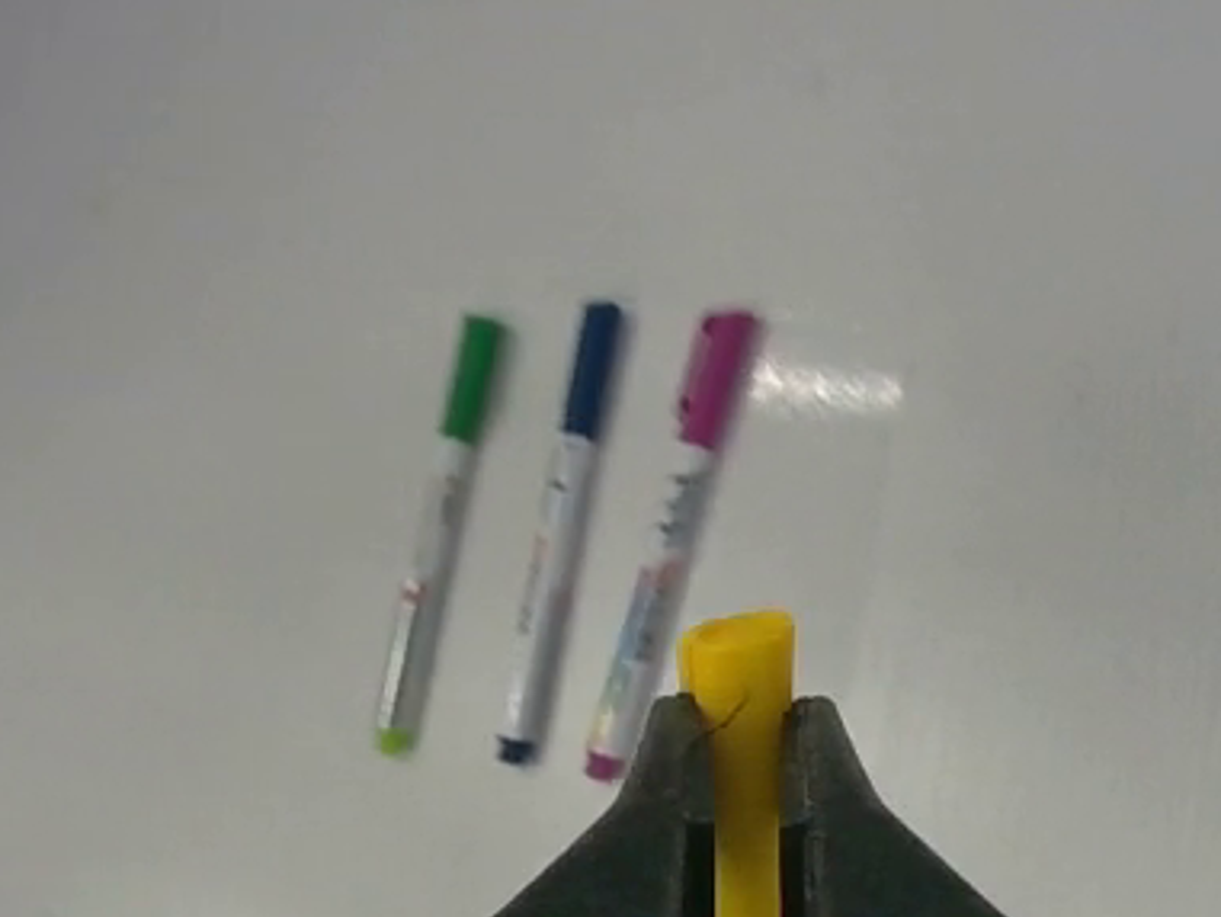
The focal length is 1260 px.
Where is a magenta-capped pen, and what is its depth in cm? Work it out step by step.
Location: (722, 357)
Opposite edges: (599, 780), (735, 312)
Apparent size = √((735 − 599)² + (780 − 312)²) = 487 px
Real size ≈ 14.0 cm
Depth = focal length × real size ÷ apparent size = 1260 × 14.0 ÷ 487 = 36.2 cm
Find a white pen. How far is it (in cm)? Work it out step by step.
Location: (565, 501)
Opposite edges: (515, 760), (606, 304)
Apparent size = √((606 − 515)² + (760 − 304)²) = 465 px
Real size ≈ 13.9 cm
Depth = focal length × real size ÷ apparent size = 1260 × 13.9 ÷ 465 = 37.7 cm
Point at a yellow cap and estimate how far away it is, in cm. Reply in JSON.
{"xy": [735, 662], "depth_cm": 13.6}
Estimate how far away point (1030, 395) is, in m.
0.331
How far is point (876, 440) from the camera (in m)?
0.347
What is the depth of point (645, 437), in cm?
37.7
